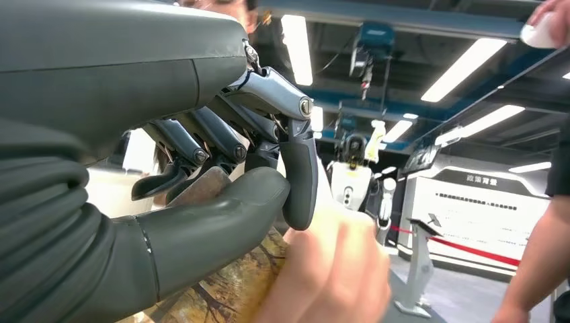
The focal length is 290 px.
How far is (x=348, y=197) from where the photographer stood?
5.136ft
